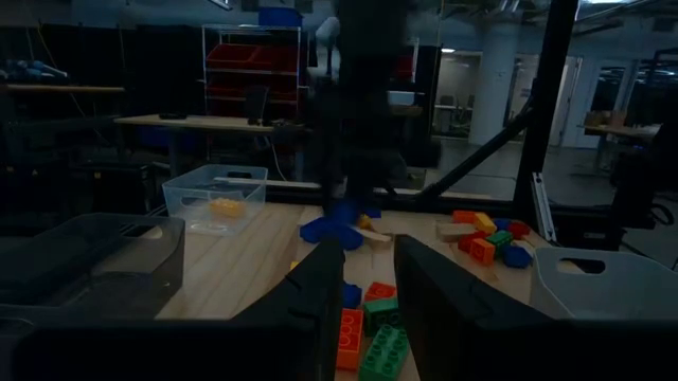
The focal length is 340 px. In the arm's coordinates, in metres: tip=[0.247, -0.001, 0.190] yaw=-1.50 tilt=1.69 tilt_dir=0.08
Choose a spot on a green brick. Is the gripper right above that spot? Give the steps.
Green brick: pixel (387, 352)
Spot straight below the gripper: below the image
Offset right in the image ≈ 0.043 m
Offset up in the image ≈ 0.175 m
Image right, in the arm's axes = (cos(yaw), sin(yaw)) = (cos(-1.50), sin(-1.50)) = (0.071, -0.997)
Image up, in the arm's axes = (-sin(yaw), cos(yaw)) = (0.997, 0.071)
Move = offset right * image right + offset up * image up = 0.043 * (0.071, -0.997) + 0.175 * (0.997, 0.071) = (0.178, -0.030) m
New position = tip + move = (0.247, -0.001) + (0.178, -0.030) = (0.425, -0.031) m
Length of the move = sqrt(0.178^2 + (-0.030)^2) = 0.181 m
Lined up (within 0.02 m)? 0.181 >= 0.02, so no
